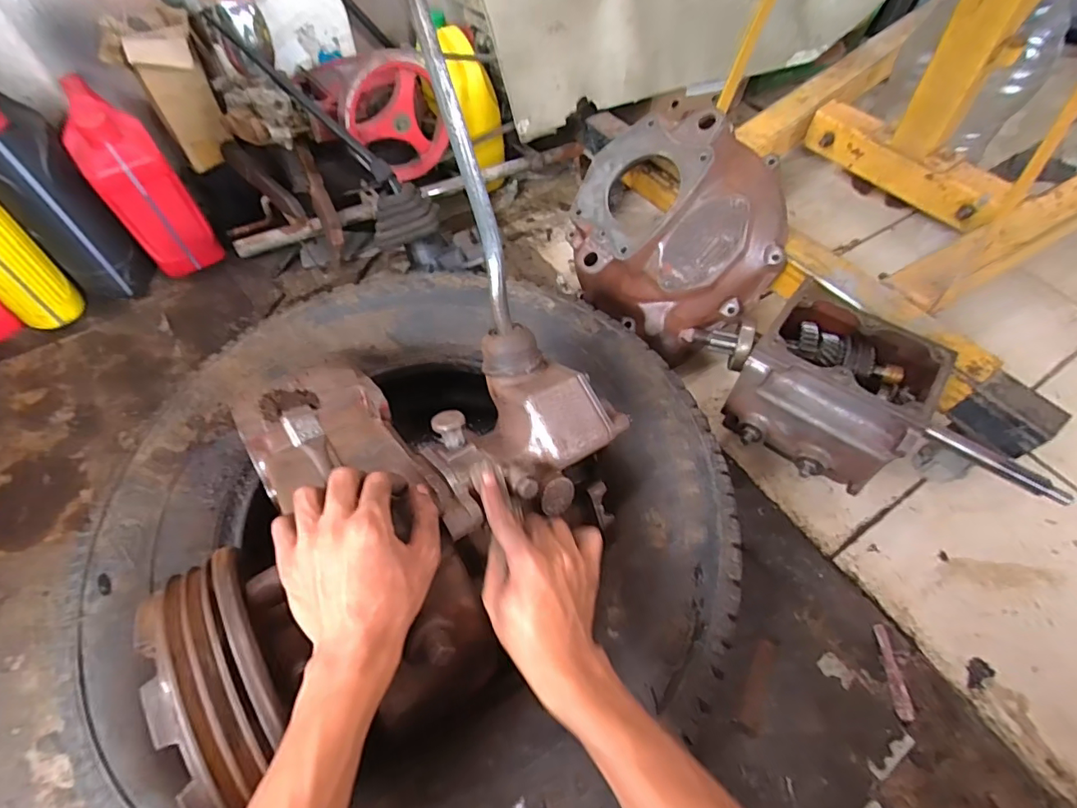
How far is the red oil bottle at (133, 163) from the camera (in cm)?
86.2
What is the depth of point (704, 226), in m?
0.706
